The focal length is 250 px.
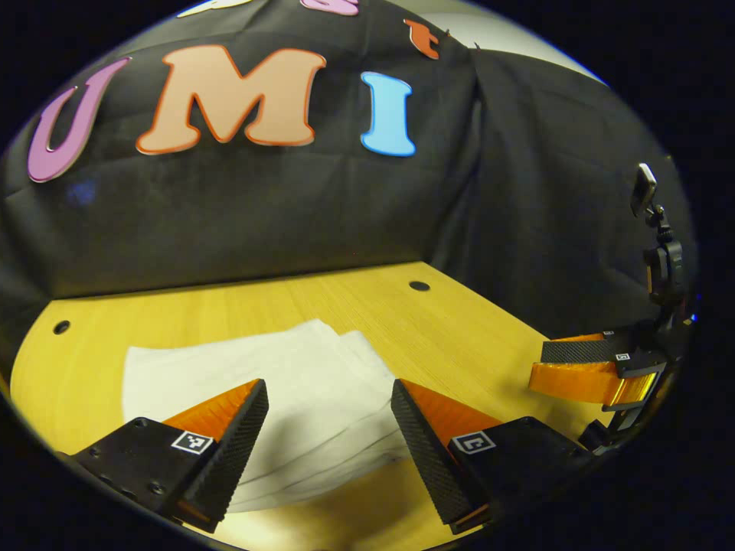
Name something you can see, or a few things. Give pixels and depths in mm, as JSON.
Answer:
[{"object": "wooden table", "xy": [456, 337], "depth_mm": 404}]

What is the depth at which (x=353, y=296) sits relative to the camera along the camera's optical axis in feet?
1.61

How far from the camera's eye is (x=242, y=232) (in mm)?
426

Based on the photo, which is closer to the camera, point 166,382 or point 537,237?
point 166,382

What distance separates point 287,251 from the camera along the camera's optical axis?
49.7 cm

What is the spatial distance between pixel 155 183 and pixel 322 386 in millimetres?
465

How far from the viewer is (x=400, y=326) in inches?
16.36

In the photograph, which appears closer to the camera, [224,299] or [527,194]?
[224,299]

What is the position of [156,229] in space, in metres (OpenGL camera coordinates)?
(-0.384, 0.101, -0.322)

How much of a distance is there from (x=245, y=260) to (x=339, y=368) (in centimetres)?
32.0

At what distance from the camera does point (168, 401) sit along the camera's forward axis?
0.567ft

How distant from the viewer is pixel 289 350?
1.008 feet

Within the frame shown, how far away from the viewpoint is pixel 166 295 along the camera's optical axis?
0.37m

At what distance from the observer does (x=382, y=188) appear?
55.0cm

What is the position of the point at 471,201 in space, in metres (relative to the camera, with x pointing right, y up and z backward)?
(0.358, 0.281, -0.747)

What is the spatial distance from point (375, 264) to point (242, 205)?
37.2 centimetres

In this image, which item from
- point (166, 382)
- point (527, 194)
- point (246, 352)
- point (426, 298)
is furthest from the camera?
point (527, 194)

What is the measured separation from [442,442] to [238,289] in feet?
1.57
